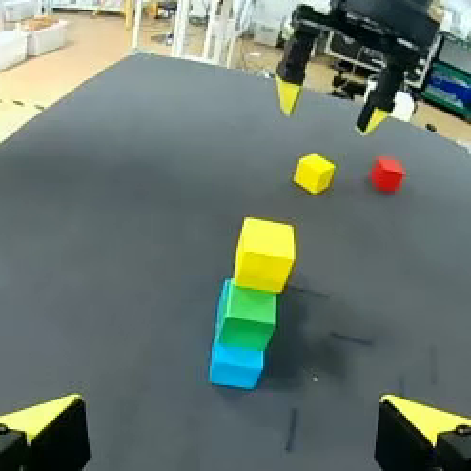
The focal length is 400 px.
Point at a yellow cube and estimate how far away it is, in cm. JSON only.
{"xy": [266, 245], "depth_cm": 23.1}
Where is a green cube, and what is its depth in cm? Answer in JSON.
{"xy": [245, 311], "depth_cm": 23.3}
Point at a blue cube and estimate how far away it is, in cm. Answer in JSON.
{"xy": [237, 368], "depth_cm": 24.5}
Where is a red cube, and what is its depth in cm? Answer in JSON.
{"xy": [384, 174], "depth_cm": 46.7}
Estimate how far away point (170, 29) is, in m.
3.20
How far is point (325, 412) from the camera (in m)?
0.26
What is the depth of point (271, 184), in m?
0.44
